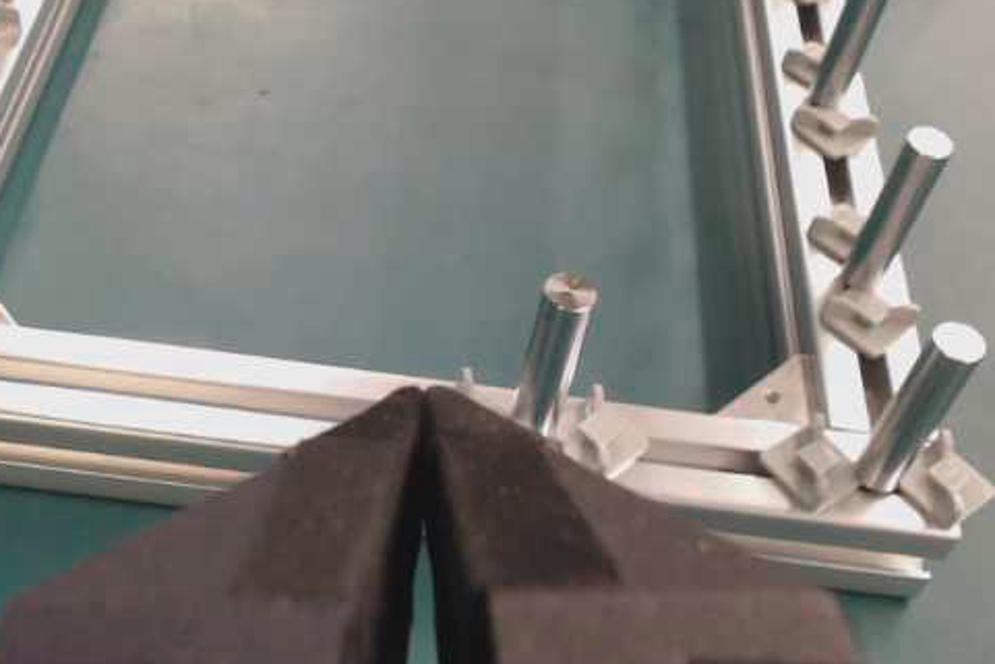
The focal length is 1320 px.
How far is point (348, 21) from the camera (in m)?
0.49
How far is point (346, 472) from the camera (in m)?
0.11
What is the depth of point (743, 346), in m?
0.40
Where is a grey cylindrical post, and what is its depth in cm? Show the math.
Location: (952, 354)
Edge pixels: (896, 393), (941, 421)
Size in the image = √((941 − 896)² + (421 − 393)²) = 53 px
Physical size ≈ 1.2 cm
Depth = focal length × physical size ÷ size in the image = 1320 × 1.2 ÷ 53 = 29.9 cm
